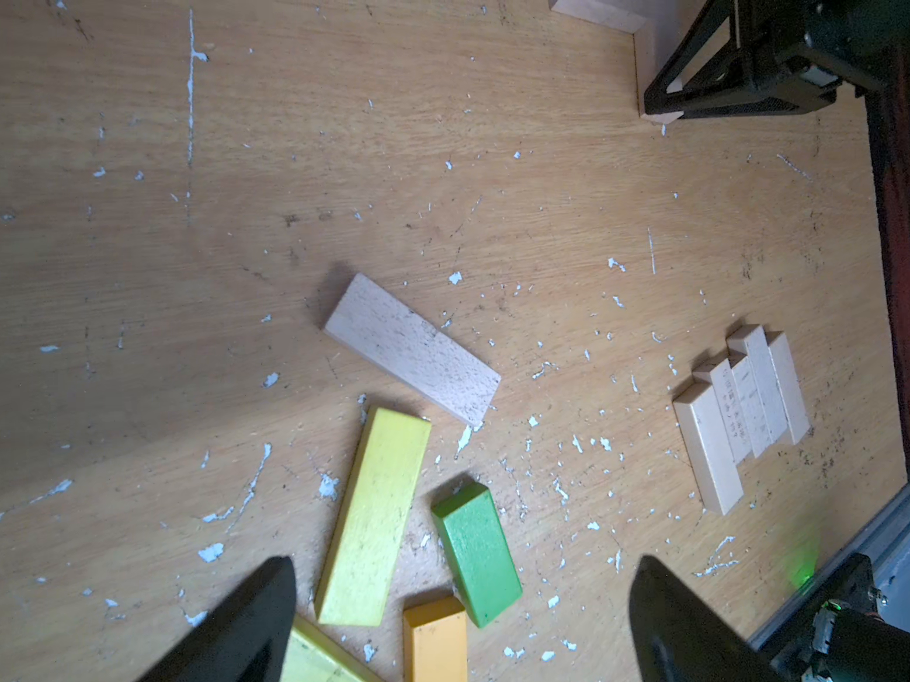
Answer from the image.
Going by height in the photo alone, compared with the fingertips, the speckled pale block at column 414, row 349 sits higher.
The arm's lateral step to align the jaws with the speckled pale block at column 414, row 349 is 1.8 cm to the left.
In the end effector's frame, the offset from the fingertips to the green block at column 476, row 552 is 1.3 cm to the right, 8.7 cm down and 7.4 cm forward.
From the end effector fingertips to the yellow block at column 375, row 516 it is 9.3 cm.
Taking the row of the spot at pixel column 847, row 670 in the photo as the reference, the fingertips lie above it.
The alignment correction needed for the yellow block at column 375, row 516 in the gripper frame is 3.5 cm to the left and 5.5 cm down.
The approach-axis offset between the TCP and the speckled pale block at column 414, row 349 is 10.8 cm.
